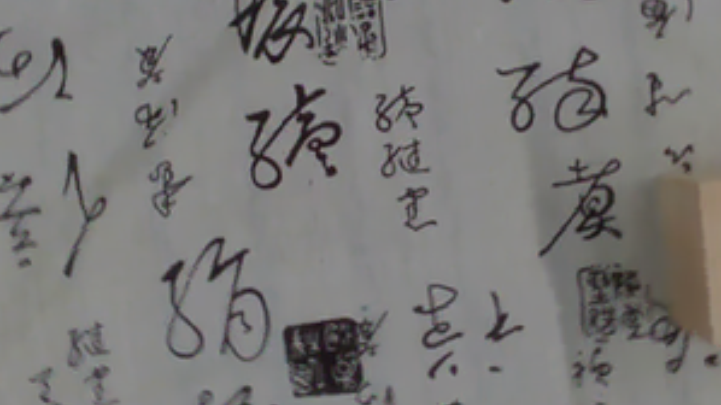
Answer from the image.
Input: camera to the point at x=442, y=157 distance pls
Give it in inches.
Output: 17.2 in
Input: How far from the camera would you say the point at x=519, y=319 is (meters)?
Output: 0.440 m
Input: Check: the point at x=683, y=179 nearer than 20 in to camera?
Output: yes
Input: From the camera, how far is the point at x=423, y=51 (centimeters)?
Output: 43.5 cm
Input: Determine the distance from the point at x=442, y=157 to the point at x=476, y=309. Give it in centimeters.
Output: 6.3 cm
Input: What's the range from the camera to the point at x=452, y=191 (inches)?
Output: 17.2 in
